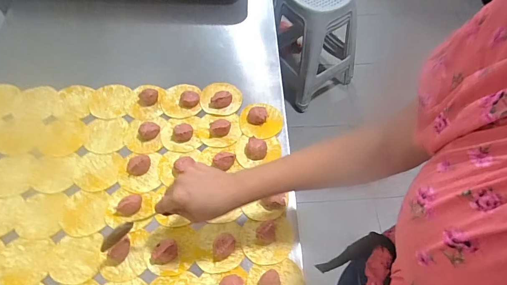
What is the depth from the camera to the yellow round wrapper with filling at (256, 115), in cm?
64.3
